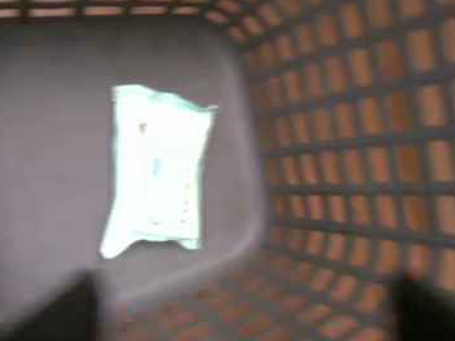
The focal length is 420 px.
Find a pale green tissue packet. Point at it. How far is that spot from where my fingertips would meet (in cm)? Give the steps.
Where the fingertips would meet: pixel (246, 290), depth ≈ 9.5 cm
Pale green tissue packet: pixel (162, 124), depth ≈ 34.8 cm
Forward = object depth − fingertip depth = 34.8 − 9.5 = 25.3 cm
Right of the fingertips ≈ -7.2 cm
Down from the fingertips ≈ -5.0 cm
Total distance = √(forward² + right² + down²) = √(25.3² + (-7.2)² + (-5.0)²) = 26.8 cm
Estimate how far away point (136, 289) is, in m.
0.324
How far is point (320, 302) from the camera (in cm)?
28.9
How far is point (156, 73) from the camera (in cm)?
35.0
